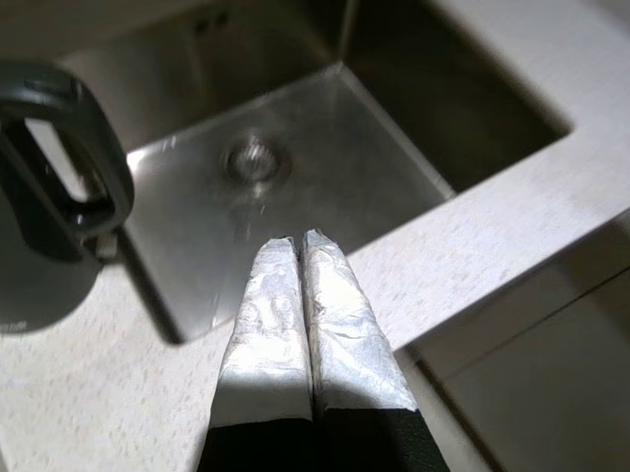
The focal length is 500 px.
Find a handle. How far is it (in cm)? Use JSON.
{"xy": [31, 91], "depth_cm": 27.6}
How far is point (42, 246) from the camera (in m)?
0.37
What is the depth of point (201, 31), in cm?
63.1
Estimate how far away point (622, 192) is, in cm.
51.8
